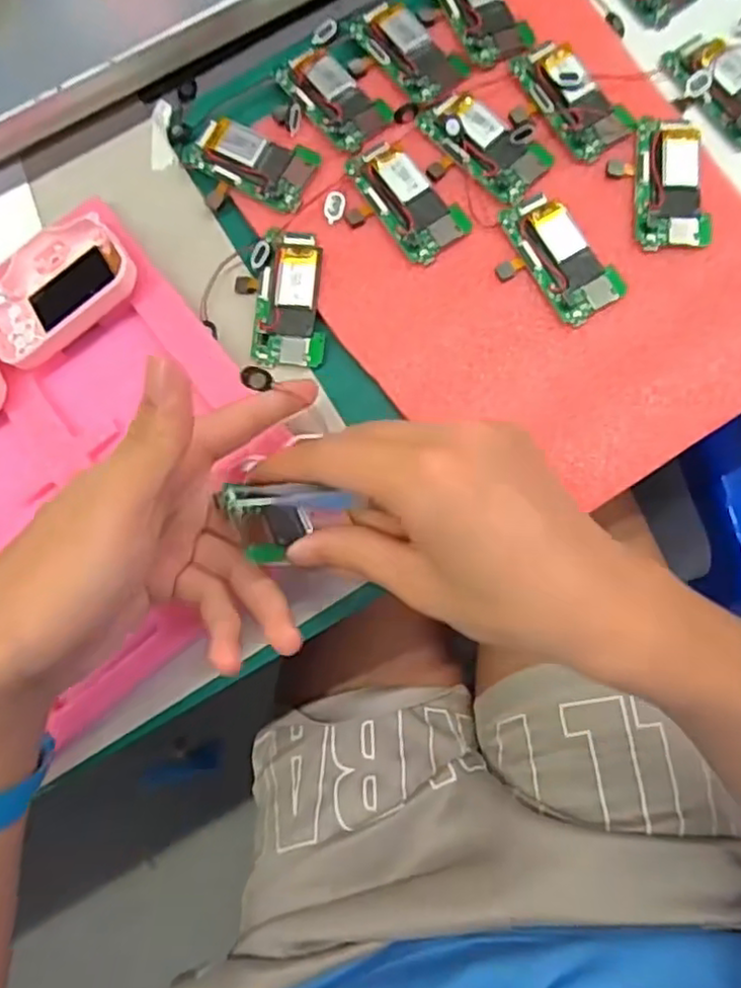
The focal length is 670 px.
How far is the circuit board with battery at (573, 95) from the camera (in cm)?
36.4
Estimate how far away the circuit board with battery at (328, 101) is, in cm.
37.5
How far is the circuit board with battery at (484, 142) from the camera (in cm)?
36.3
